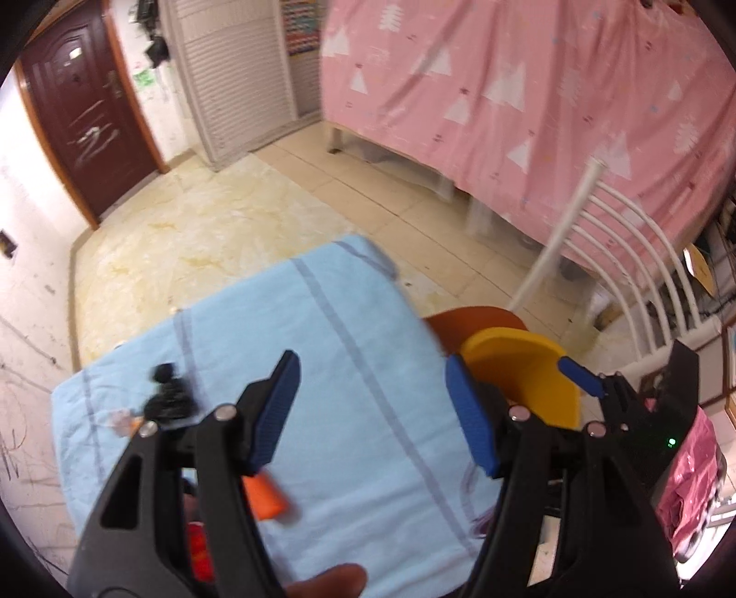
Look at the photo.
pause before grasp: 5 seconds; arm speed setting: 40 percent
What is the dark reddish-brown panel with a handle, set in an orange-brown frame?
A closed door
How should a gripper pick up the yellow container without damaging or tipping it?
Grip its rim gently and lift it slowly, keeping it upright.
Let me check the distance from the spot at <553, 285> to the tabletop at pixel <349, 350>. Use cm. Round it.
around 130 centimetres
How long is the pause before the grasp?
The pause before the grasp is 5 seconds.
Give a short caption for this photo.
Gripper view over a blue-covered table in a room
